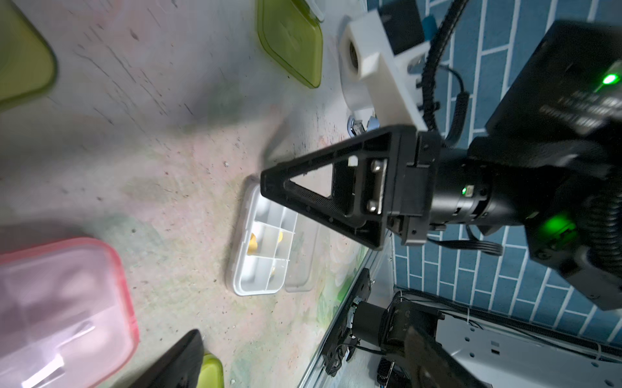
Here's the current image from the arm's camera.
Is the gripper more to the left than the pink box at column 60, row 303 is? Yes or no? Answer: no
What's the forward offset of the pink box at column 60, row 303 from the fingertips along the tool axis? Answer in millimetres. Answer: 6 millimeters
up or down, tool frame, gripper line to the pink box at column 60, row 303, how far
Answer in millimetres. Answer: up by 9 millimeters
